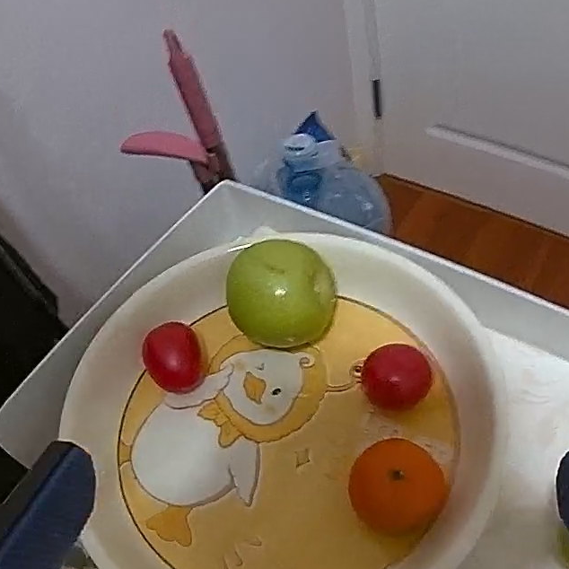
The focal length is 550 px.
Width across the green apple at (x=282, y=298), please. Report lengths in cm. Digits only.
5.2
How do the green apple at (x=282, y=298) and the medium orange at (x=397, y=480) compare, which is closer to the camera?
medium orange
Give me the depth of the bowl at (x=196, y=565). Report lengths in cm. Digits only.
21.2
